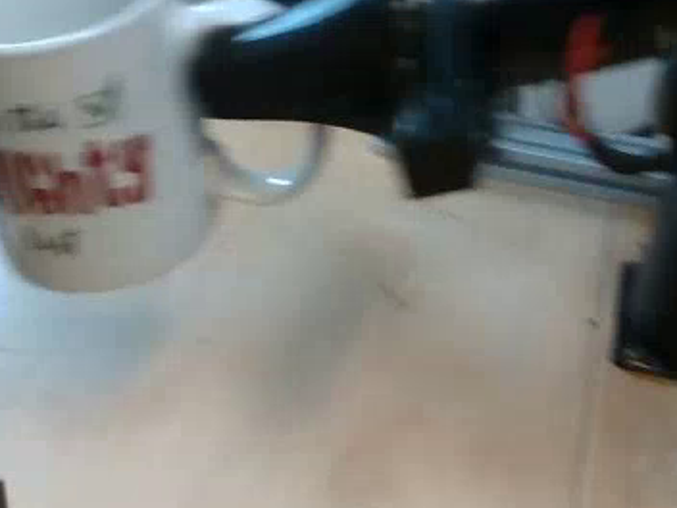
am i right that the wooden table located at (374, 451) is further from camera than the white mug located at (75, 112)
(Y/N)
Y
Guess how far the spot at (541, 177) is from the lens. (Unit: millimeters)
624 mm
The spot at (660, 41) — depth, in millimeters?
336 mm
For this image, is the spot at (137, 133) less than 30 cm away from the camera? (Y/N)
N
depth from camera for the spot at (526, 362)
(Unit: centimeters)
51.0 cm
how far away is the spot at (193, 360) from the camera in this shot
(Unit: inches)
19.4 in
